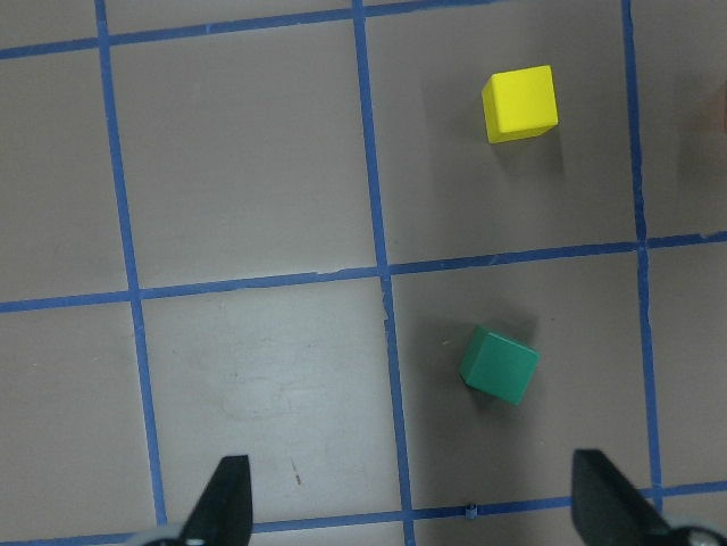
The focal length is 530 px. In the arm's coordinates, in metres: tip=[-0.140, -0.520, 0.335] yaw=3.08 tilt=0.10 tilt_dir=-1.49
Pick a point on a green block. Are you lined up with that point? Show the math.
Green block: at (498, 364)
Going straight down, the gripper lands at: (388, 330)
Gap right in the picture ≈ 0.094 m
Gap up in the picture ≈ -0.026 m
Picture right, in the arm's axes = (cos(yaw), sin(yaw)) = (cos(3.08), sin(3.08)) = (-0.998, 0.062)
Picture up, in the arm's axes = (-sin(yaw), cos(yaw)) = (-0.062, -0.998)
Move = gap right × picture right + gap up × picture up = 0.094 × (-0.998, 0.062) + (-0.026) × (-0.062, -0.998) = (-0.092, 0.032) m
Goal = tip + move = (-0.140, -0.520) + (-0.092, 0.032) = (-0.232, -0.488) m
Distance to move = √((-0.092)² + 0.032²) = 0.097 m
Lined up (within 0.02 m)? 0.097 ≥ 0.02, so no
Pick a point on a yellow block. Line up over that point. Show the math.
Yellow block: at (518, 97)
Going straight down, the gripper lands at: (388, 330)
Gap right in the picture ≈ 0.112 m
Gap up in the picture ≈ 0.200 m
Picture right, in the arm's axes = (cos(yaw), sin(yaw)) = (cos(3.08), sin(3.08)) = (-0.998, 0.062)
Picture up, in the arm's axes = (-sin(yaw), cos(yaw)) = (-0.062, -0.998)
Move = gap right × picture right + gap up × picture up = 0.112 × (-0.998, 0.062) + 0.200 × (-0.062, -0.998) = (-0.124, -0.193) m
Goal = tip + move = (-0.140, -0.520) + (-0.124, -0.193) = (-0.264, -0.713) m
Distance to move = √((-0.124)² + (-0.193)²) = 0.229 m
Lined up before the move (within 0.02 m)? 0.229 ≥ 0.02, so no
